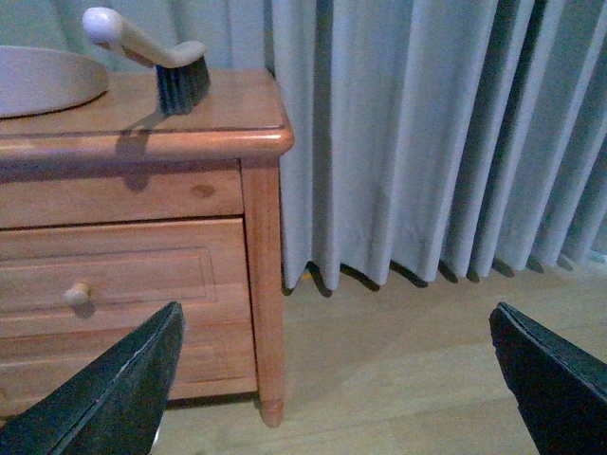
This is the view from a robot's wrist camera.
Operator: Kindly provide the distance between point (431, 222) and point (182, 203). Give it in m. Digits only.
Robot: 0.597
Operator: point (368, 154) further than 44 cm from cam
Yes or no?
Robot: Yes.
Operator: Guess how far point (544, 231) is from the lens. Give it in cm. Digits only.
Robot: 89.8
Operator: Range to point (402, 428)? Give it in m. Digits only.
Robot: 0.627
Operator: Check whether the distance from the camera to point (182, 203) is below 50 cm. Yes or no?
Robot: Yes.
